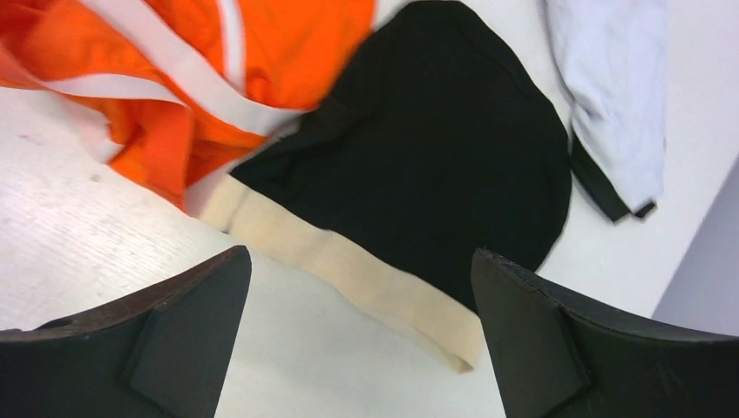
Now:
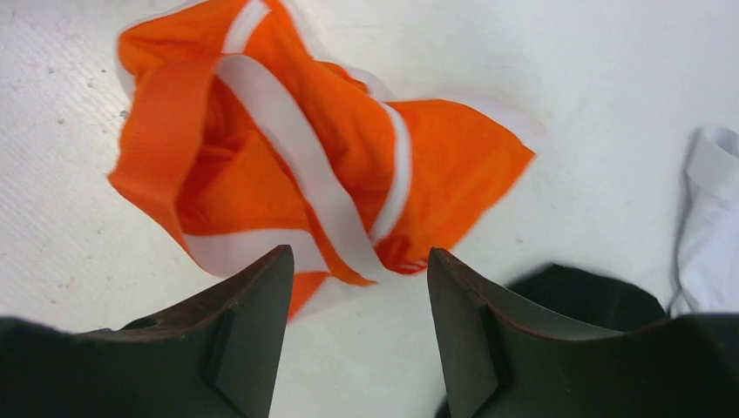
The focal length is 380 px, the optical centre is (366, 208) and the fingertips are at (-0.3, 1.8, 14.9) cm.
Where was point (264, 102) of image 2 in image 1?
out of view
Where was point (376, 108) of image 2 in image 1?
out of view
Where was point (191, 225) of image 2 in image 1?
[32, 70]
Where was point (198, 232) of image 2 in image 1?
[40, 77]
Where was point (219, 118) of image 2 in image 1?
out of view
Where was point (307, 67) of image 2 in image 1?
out of view
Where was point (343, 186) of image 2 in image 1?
[182, 40]
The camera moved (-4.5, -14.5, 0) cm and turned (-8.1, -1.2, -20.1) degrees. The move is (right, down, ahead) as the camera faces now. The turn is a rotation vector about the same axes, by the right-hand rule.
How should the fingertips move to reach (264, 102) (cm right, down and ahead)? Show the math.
Match in image 1: out of view, so can't triangulate
Estimated depth ~ 17.9 cm
Right of the camera = (x - centre x) * depth / focal length = (264 - 366) * 17.9 / 380 = -4.8 cm
Down from the camera = (y - centre y) * depth / focal length = (102 - 208) * 17.9 / 380 = -5.0 cm
From the fingertips = (right, down, depth) - fingertips = (-4.8, -5.0, 17.9) - (-0.3, 1.8, 14.9) = (-4.5, -6.8, 3.0) cm
Is that point where the fingertips would close? no
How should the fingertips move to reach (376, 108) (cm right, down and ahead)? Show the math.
Match in image 1: out of view, so can't triangulate
Estimated depth ~ 18.8 cm
Right of the camera = (x - centre x) * depth / focal length = (376 - 366) * 18.8 / 380 = 0.5 cm
Down from the camera = (y - centre y) * depth / focal length = (108 - 208) * 18.8 / 380 = -4.9 cm
From the fingertips = (right, down, depth) - fingertips = (0.5, -4.9, 18.8) - (-0.3, 1.8, 14.9) = (0.8, -6.7, 3.9) cm
Is that point where the fingertips would close? no
